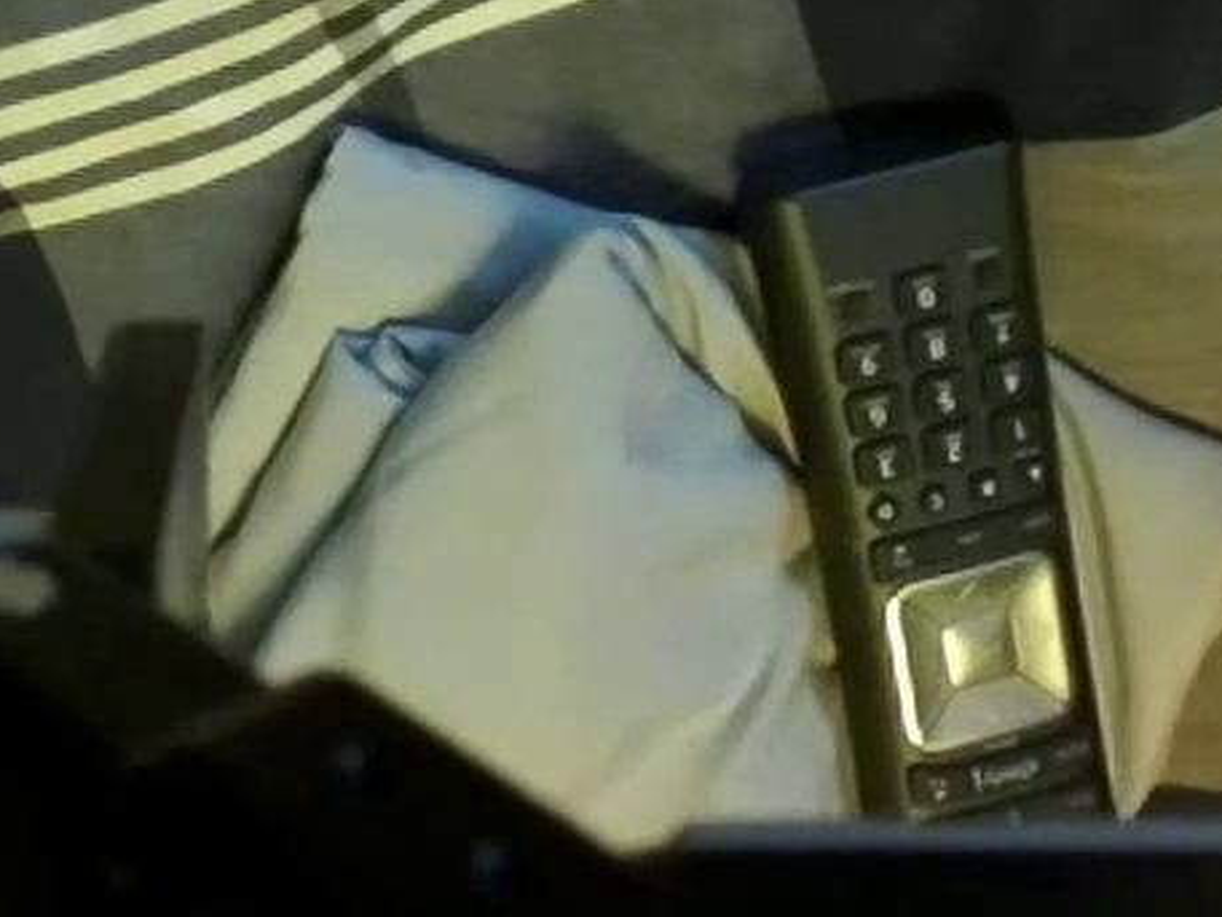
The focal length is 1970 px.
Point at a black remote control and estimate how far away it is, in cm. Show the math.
Position in the image: (883, 207)
Endpoints: (807, 490), (1056, 453)
Apparent size = sqrt((1056 - 807)^2 + (490 - 453)^2) = 252 px
True size ≈ 4.6 cm
Depth = focal length * true size / apparent size = 1970 * 4.6 / 252 = 36.0 cm
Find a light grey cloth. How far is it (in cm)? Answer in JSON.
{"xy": [502, 454], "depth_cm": 35.1}
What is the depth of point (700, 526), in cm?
36.0
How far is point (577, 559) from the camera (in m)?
0.35
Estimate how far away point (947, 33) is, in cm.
35.6
